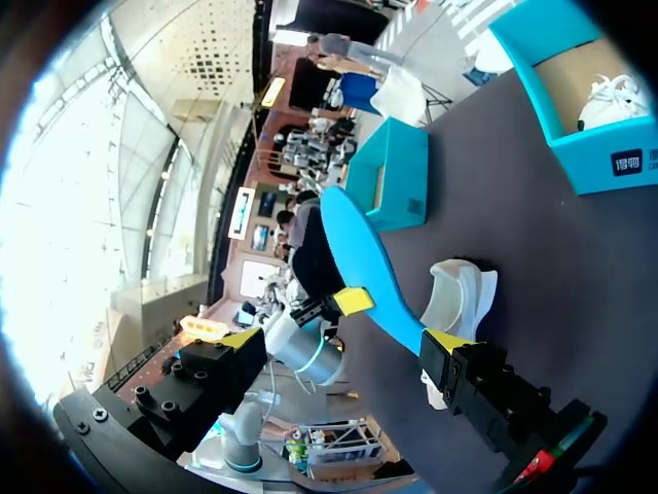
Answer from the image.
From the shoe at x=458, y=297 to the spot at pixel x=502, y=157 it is 290 mm.
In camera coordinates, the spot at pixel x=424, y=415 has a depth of 383 mm.
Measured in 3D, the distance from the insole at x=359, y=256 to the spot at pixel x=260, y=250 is 7159 mm.
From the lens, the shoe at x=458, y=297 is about 317 mm away.
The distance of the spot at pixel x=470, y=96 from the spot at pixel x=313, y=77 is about 6485 mm.
